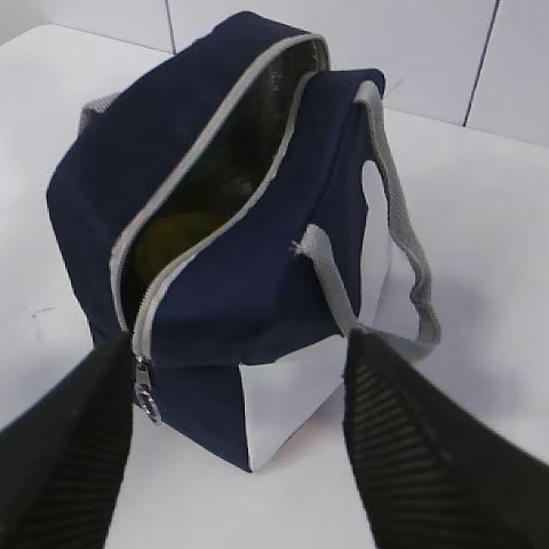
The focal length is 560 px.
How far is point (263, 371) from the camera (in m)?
0.327
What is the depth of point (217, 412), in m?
0.343
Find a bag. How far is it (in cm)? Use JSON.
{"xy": [209, 200], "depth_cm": 42.2}
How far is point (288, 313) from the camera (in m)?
0.250
